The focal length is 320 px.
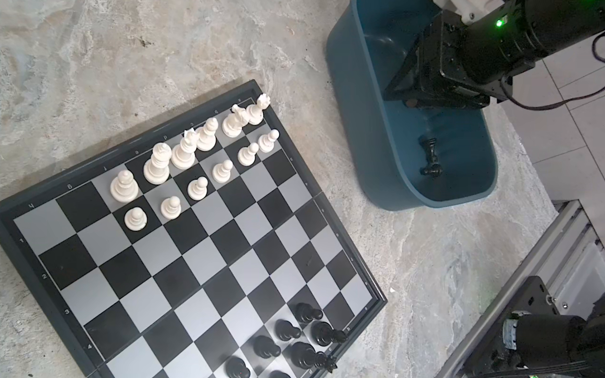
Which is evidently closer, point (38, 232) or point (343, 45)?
point (38, 232)

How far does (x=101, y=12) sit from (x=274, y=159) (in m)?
0.20

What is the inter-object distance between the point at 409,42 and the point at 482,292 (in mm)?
328

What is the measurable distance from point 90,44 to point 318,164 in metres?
0.25

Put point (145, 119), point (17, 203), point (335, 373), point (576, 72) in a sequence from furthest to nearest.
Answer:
1. point (576, 72)
2. point (335, 373)
3. point (145, 119)
4. point (17, 203)

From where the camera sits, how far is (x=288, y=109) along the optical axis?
0.36m

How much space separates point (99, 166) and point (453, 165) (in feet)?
1.34

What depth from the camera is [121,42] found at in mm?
281

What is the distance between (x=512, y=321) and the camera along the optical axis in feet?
1.45

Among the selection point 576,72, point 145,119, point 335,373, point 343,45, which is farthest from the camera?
point 576,72

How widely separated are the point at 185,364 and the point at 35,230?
0.458 ft

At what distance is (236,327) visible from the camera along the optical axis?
0.805ft

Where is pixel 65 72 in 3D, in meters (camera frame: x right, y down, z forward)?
(-0.201, -0.093, 0.246)

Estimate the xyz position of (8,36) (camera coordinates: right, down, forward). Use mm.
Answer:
(-238, -117, 230)

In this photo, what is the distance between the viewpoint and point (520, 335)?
427mm

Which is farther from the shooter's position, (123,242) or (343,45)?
(343,45)

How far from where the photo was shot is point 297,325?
0.906 ft

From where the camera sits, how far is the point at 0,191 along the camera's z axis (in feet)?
0.65

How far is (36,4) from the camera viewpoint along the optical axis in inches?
9.80

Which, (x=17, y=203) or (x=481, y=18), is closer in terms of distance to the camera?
(x=17, y=203)

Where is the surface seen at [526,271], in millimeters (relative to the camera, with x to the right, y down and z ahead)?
(313, 115, 516)

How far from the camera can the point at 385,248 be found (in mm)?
388

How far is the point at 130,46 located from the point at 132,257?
18.9 cm
